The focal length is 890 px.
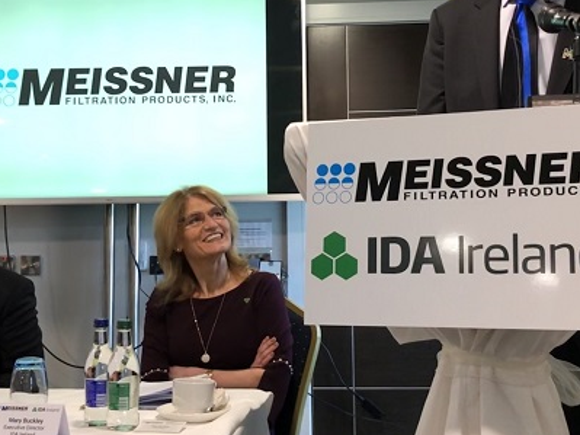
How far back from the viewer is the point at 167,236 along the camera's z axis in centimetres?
294

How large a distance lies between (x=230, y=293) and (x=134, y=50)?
1.60m

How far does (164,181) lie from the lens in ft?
13.0

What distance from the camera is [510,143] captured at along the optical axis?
1.29m

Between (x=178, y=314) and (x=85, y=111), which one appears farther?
(x=85, y=111)

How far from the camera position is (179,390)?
1.72 meters

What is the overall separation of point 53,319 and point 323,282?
3.13 m

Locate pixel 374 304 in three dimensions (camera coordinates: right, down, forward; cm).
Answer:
(13, 13, 136)

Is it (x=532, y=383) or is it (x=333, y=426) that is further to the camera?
(x=333, y=426)

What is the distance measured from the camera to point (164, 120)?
13.0ft

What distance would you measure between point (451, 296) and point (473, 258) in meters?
0.06

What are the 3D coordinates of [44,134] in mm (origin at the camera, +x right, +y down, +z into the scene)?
(-1101, -372, 3990)

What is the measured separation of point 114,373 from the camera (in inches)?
67.6

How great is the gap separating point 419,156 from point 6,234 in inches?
131

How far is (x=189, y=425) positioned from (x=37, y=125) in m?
2.62

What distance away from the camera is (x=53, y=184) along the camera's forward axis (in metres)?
3.98

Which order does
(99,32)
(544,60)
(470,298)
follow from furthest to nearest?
(99,32) > (544,60) > (470,298)

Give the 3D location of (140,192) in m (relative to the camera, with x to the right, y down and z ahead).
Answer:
(-0.67, -0.11, 3.97)

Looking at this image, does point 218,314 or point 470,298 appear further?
point 218,314

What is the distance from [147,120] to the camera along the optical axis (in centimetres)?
397

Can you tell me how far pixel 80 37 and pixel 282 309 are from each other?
1.87 m

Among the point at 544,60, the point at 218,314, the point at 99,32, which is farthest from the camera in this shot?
the point at 99,32

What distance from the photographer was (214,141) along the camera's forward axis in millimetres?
3951
